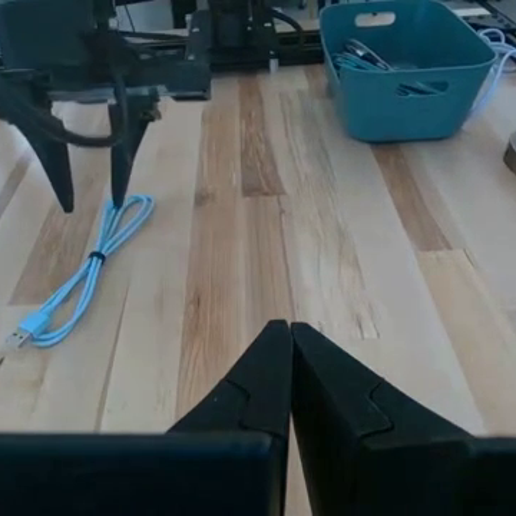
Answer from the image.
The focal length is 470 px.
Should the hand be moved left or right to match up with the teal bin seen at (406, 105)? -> right
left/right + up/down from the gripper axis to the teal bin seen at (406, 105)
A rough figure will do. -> right by 14 centimetres / up by 4 centimetres
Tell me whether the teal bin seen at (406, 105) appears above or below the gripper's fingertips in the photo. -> above
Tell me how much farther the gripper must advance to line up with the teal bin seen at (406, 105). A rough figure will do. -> 36 centimetres
